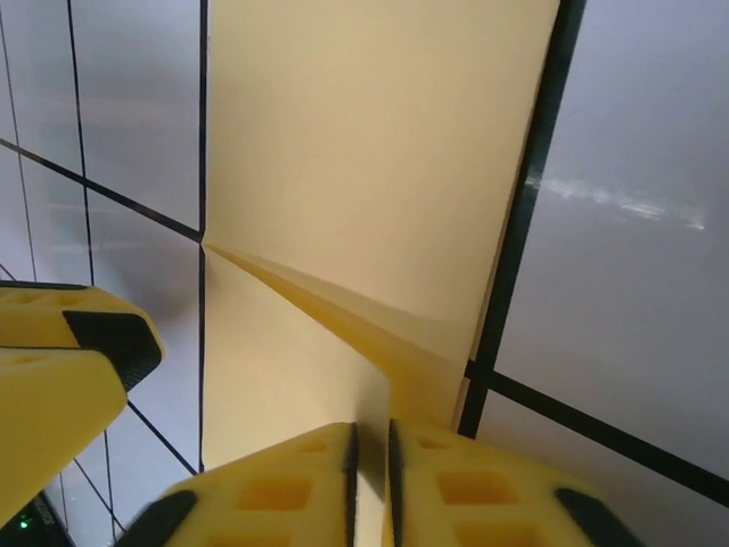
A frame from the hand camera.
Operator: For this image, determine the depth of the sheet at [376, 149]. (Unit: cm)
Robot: About 9.3cm.
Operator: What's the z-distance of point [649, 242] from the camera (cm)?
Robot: About 6.4cm.
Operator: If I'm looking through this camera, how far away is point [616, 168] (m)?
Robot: About 0.065m.
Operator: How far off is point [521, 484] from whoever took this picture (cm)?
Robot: About 6.4cm.
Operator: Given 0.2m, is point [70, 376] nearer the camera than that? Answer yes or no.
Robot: Yes.
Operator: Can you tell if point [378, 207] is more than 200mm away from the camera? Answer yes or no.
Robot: No.
